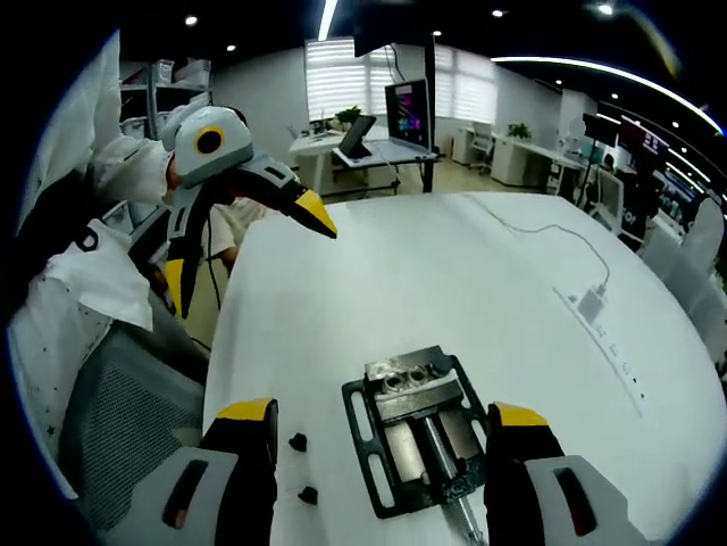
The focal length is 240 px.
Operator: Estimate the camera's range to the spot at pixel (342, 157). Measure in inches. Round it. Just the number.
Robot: 26
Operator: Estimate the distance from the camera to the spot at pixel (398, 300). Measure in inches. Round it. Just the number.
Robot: 14
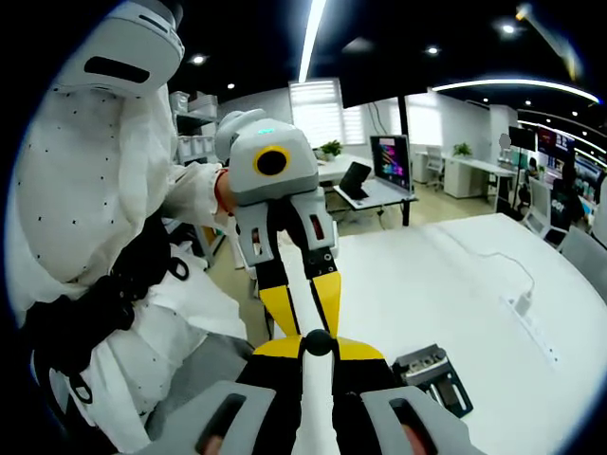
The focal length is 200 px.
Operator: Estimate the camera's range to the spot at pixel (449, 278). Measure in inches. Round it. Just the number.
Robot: 18
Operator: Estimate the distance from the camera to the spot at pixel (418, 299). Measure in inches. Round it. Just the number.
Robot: 16
